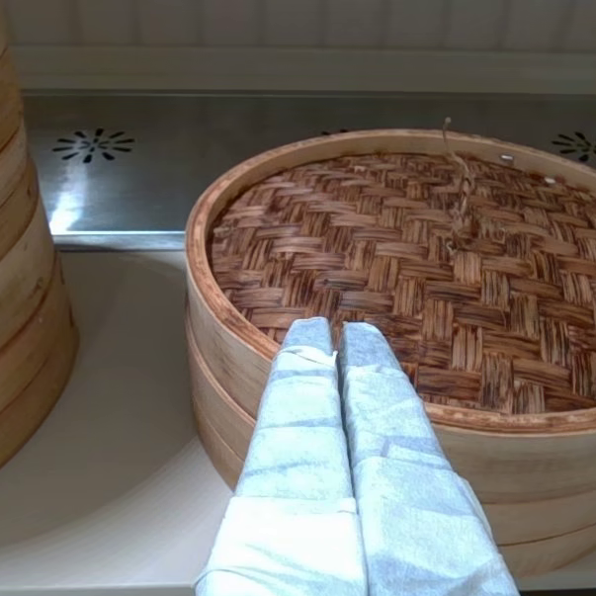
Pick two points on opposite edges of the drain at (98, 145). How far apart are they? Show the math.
Real span ≈ 7.6 cm
Edges: (52, 150), (134, 142)
Span in pixels = √((134 - 52)² + (150 - 142)²) = 82 px
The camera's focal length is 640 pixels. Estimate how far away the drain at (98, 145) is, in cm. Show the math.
Distance = focal length · real span / span in pixels = 640 · 7.6 / 82 = 59.3 cm
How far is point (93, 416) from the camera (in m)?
0.382
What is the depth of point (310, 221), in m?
0.342
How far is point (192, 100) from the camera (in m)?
0.659
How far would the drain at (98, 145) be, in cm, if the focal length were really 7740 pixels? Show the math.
Distance = focal length · real span / span in pixels = 7740 · 7.6 / 82 = 717.4 cm
